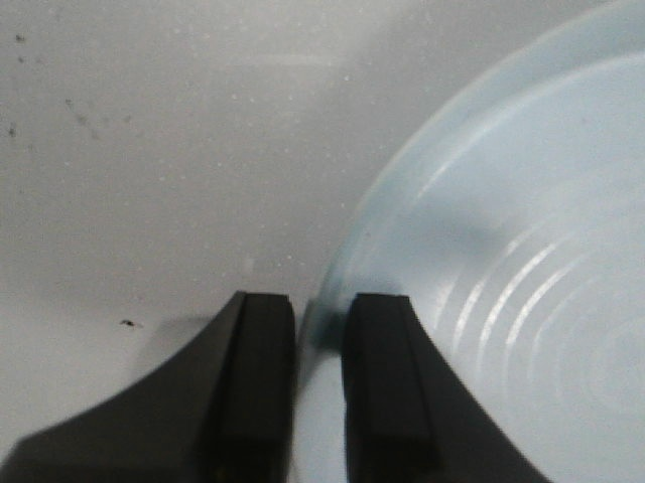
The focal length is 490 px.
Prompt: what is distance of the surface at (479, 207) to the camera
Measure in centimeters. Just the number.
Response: 11.6

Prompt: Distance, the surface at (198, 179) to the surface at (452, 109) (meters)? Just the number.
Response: 0.060

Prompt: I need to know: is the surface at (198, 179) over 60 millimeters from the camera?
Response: yes

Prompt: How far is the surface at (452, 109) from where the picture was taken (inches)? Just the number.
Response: 4.4

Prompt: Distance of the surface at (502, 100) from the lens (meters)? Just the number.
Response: 0.111

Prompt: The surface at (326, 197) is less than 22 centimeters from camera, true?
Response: yes

